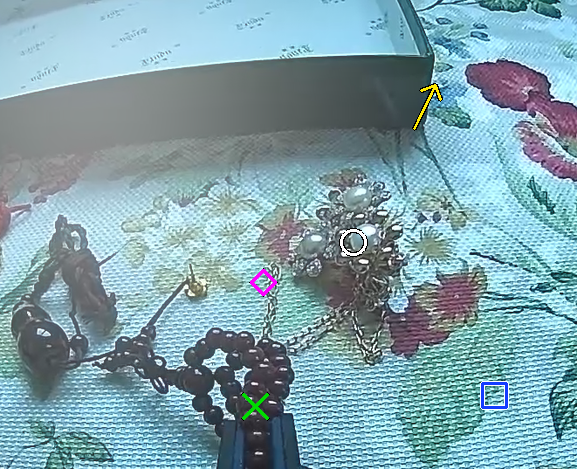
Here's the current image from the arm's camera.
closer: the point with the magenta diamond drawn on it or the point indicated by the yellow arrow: the point with the magenta diamond drawn on it
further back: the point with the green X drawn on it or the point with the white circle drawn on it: the point with the white circle drawn on it
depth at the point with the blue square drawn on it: 0.143 metres
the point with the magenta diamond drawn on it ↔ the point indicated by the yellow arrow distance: 0.140 metres
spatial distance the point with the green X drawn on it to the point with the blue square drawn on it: 0.071 metres
